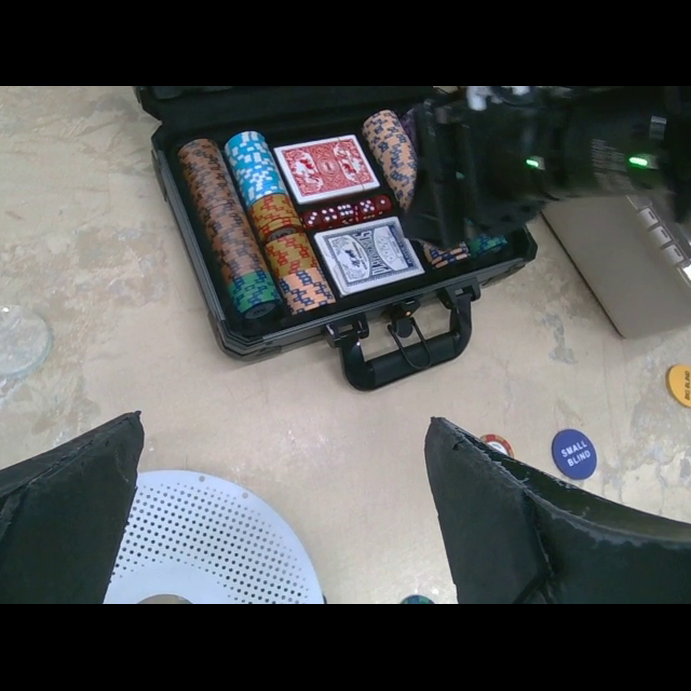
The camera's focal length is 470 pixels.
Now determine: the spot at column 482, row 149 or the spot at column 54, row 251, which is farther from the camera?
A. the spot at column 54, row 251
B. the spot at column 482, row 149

A

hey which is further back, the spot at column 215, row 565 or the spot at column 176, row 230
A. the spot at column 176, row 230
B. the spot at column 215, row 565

A

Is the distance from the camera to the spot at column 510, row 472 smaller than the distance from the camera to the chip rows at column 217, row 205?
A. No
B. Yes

B

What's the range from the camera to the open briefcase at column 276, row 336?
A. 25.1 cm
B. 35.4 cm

B

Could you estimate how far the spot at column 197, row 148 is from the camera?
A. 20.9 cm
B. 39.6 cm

B

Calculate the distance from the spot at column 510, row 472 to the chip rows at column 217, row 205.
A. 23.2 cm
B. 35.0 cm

B

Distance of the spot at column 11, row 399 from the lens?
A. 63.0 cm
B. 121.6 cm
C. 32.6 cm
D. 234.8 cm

C

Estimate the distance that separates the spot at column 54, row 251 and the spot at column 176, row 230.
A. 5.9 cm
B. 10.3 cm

B

